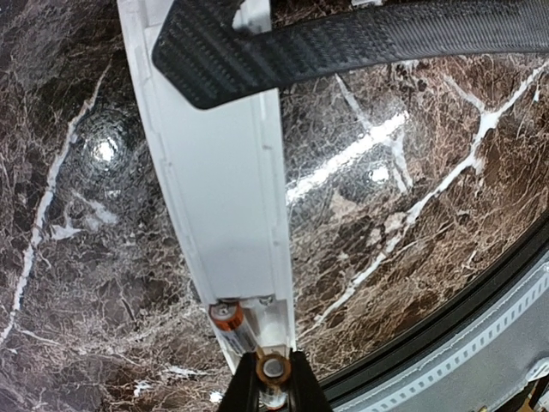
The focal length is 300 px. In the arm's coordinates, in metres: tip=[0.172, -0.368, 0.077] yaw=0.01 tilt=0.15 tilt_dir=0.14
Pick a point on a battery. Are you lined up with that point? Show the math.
Battery: at (227, 317)
Going straight down, the gripper lands at: (274, 363)
Offset right in the picture: about -0.014 m
Offset up in the picture: about 0.022 m
Picture right, in the arm's axes = (cos(yaw), sin(yaw)) = (cos(0.01), sin(0.01)) = (1.000, 0.010)
Picture up, in the arm's axes = (-sin(yaw), cos(yaw)) = (-0.010, 1.000)
Move = offset right * picture right + offset up * picture up = -0.014 * (1.000, 0.010) + 0.022 * (-0.010, 1.000) = (-0.014, 0.022) m
New position = tip + move = (0.172, -0.368) + (-0.014, 0.022) = (0.158, -0.346) m
Distance to move = sqrt((-0.014)^2 + 0.022^2) = 0.026 m
Lined up (within 0.02 m)? 0.026 >= 0.02, so no
